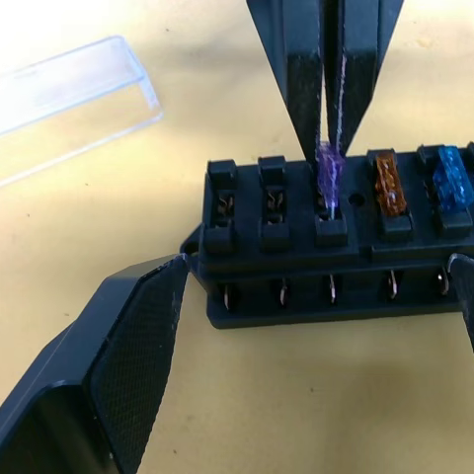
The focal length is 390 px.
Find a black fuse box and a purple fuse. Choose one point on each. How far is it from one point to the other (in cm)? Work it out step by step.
Black fuse box: pixel (275, 262), depth ≈ 10.6 cm
Purple fuse: pixel (329, 158), depth ≈ 10.2 cm
Difference in the image plane ≈ 3.1 cm
Depth difference = 10.6 - 10.2 = 0.4 cm
Straight-line distance = √(difference in the image plane² + depth difference²) = √(3.1² + 0.4²) = 3.1 cm
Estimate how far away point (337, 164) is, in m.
0.103
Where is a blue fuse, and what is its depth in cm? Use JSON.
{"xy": [454, 190], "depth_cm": 10.5}
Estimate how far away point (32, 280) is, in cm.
13.5
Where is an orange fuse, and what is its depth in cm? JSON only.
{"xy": [391, 197], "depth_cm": 10.9}
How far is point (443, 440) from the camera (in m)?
0.095
